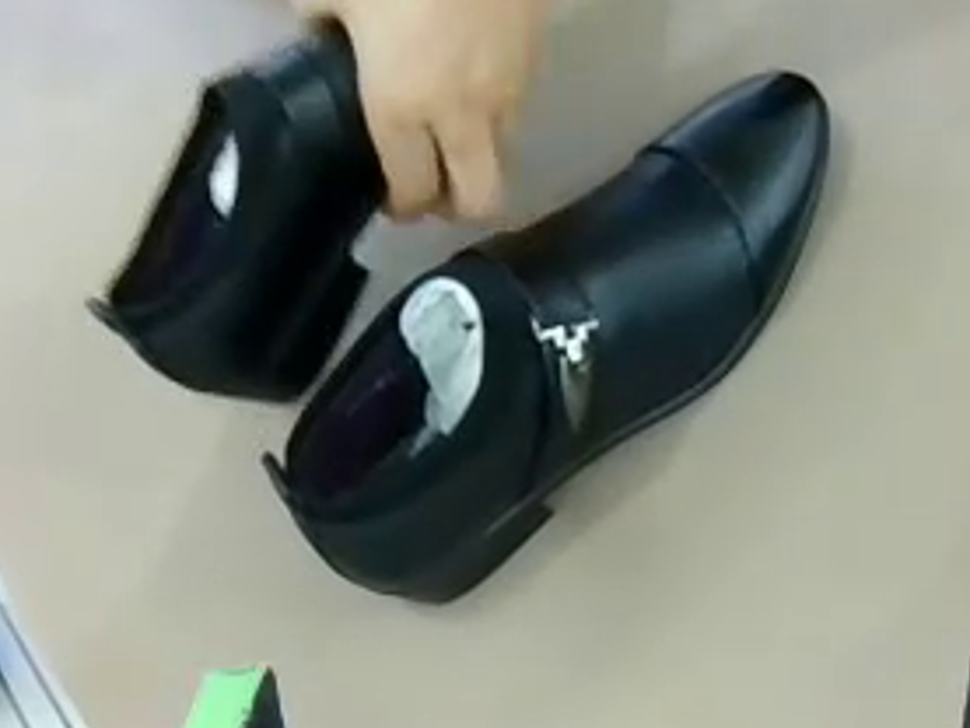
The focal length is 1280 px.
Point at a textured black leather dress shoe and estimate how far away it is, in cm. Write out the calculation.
Location: (236, 288)
Edge pixels: (183, 384), (353, 55)
Size in pixels = sqrt((353 - 183)^2 + (384 - 55)^2) = 370 px
Actual size ≈ 14.3 cm
Distance = focal length * actual size / size in pixels = 1280 * 14.3 / 370 = 49.5 cm
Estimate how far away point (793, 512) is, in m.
0.473
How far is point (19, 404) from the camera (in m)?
0.694
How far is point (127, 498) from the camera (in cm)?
62.4
